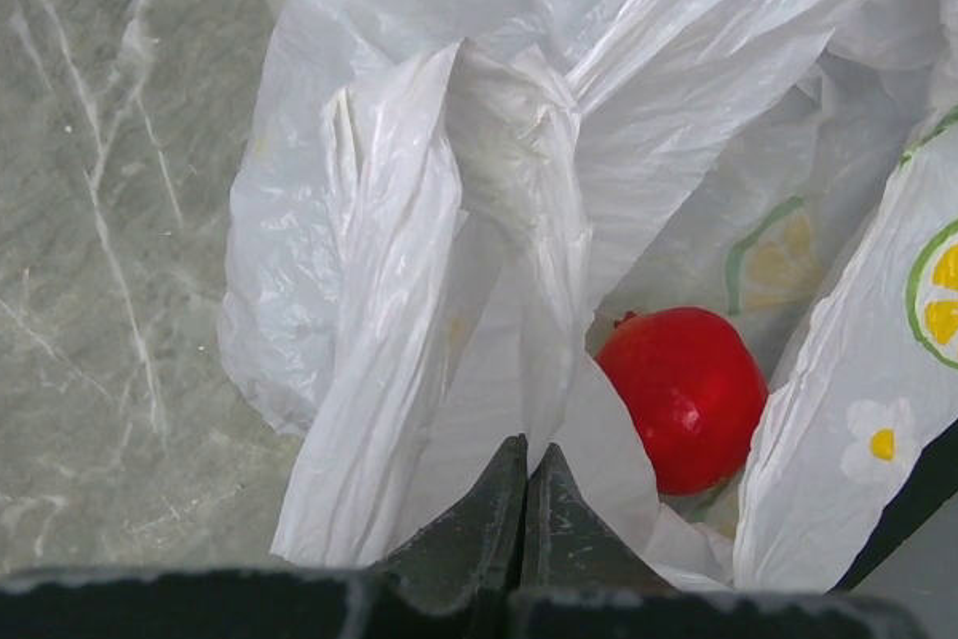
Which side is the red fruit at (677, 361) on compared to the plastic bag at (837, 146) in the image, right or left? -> Left.
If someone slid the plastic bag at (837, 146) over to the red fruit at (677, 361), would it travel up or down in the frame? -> Down.
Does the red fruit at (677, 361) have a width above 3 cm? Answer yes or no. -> Yes.
